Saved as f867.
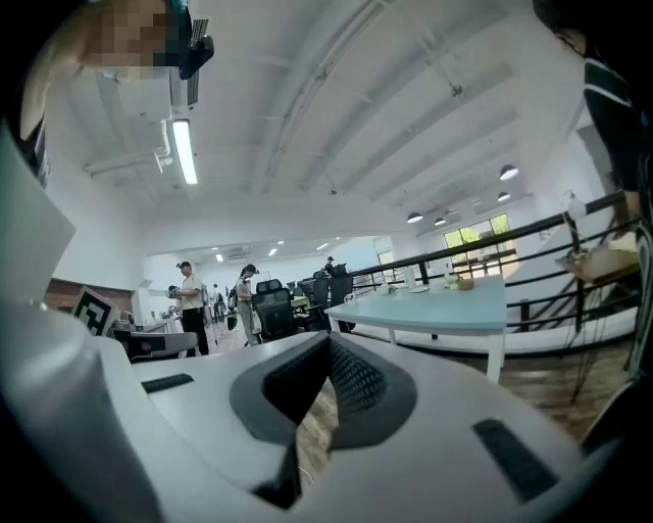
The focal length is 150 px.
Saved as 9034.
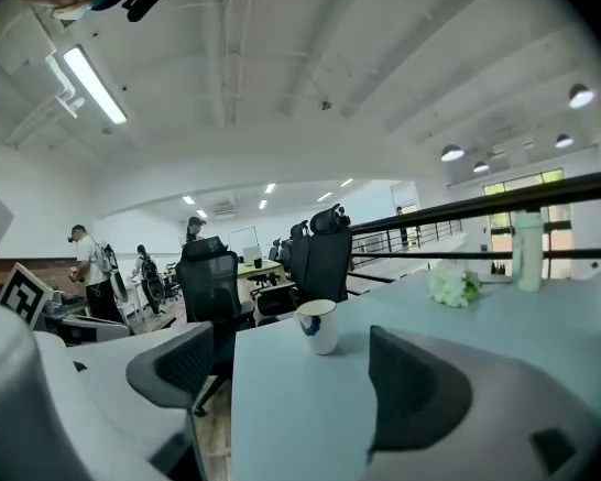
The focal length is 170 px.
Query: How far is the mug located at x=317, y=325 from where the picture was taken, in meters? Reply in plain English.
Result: About 0.27 m.
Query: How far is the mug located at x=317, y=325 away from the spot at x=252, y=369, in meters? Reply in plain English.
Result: 0.16 m or so.
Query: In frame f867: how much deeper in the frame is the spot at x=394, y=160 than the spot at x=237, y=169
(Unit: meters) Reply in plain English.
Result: I'd say 1.06 m.
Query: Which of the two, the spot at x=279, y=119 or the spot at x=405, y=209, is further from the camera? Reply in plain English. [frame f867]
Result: The spot at x=405, y=209 is the more distant one.
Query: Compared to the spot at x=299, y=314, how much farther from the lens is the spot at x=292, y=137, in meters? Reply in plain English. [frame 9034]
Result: 2.74 m, approximately.
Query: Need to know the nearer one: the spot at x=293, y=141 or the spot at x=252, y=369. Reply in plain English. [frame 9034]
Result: The nearer one is the spot at x=252, y=369.
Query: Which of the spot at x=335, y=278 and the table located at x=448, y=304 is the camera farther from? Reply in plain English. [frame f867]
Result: That would be the spot at x=335, y=278.
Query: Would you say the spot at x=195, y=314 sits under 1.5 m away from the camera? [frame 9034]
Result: Yes
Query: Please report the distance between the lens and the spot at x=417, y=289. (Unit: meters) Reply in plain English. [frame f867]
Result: The spot at x=417, y=289 sits about 1.14 m away.
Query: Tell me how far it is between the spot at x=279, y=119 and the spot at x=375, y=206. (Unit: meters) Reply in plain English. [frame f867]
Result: Around 4.67 m, point to point.
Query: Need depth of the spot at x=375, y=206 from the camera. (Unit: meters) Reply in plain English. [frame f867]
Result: Somewhere near 5.67 m.
